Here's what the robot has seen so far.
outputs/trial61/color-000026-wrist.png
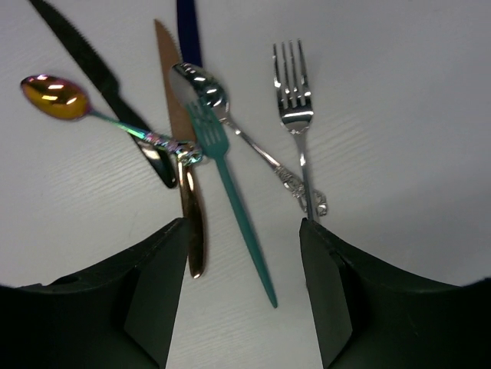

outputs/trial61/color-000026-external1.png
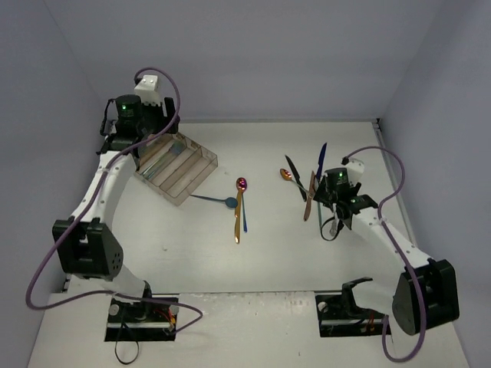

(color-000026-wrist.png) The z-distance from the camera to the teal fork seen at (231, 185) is 241 mm.
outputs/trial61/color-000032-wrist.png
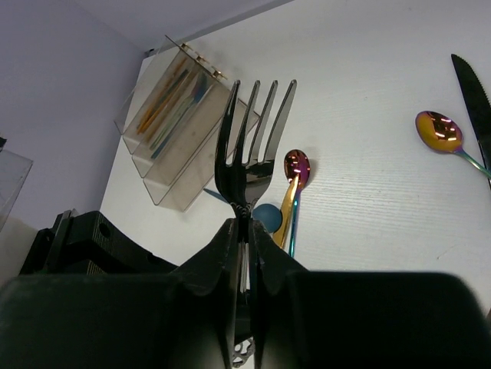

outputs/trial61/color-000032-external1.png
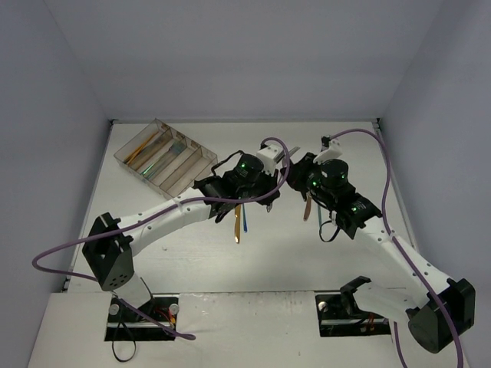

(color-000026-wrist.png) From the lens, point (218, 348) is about 252 mm away.
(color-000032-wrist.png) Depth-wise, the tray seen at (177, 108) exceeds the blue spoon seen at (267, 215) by 235 mm.
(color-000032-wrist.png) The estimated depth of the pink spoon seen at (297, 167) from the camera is 403 mm.
